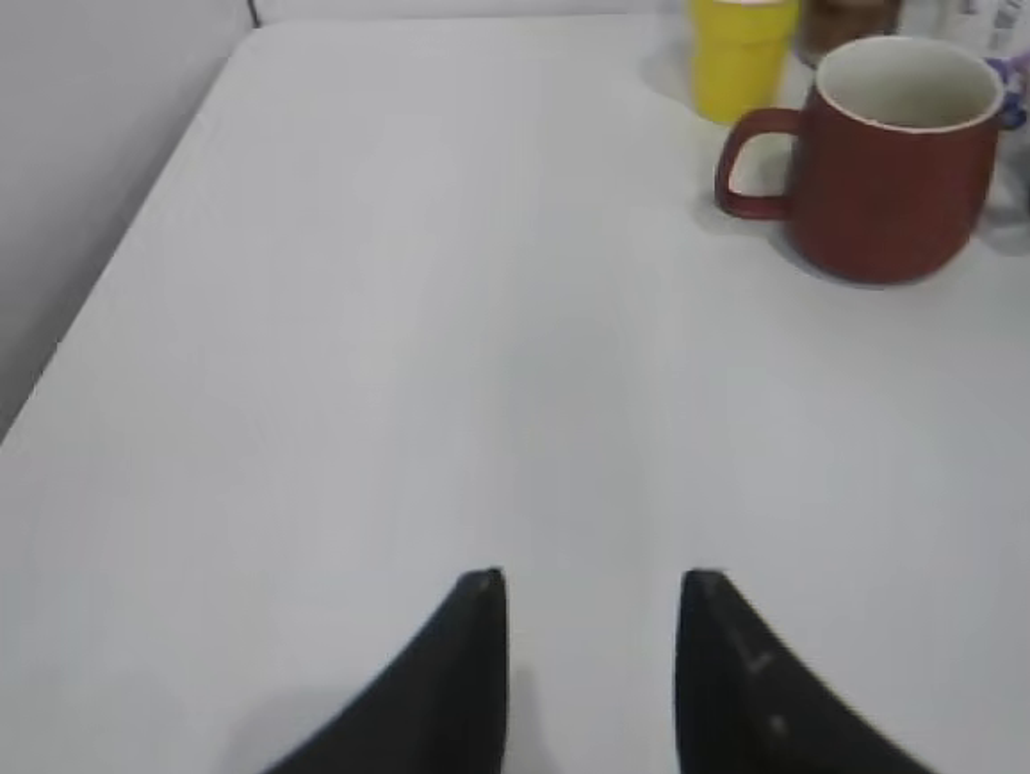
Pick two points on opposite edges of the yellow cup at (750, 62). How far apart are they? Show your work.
True size: about 4.9 cm
Endpoints: (694, 62), (784, 62)
Apparent size = 784 - 694 = 90 px
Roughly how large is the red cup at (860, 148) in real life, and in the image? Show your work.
True size: about 10.5 cm
Endpoints: (752, 112), (985, 190)
Apparent size = sqrt((985 - 752)^2 + (190 - 112)^2) = 246 px
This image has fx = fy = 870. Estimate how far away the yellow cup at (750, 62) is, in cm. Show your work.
Distance = focal length * true size / apparent size = 870 * 4.9 / 90 = 47.4 cm
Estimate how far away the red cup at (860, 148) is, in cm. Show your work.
Distance = focal length * true size / apparent size = 870 * 10.5 / 246 = 37.1 cm
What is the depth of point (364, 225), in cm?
45.6
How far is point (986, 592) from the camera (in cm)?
30.3
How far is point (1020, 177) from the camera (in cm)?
45.6
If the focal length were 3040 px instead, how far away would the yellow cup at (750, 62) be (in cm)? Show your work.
Distance = focal length * true size / apparent size = 3040 * 4.9 / 90 = 165.5 cm
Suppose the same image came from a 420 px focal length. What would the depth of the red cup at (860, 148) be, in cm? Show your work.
Distance = focal length * true size / apparent size = 420 * 10.5 / 246 = 17.9 cm
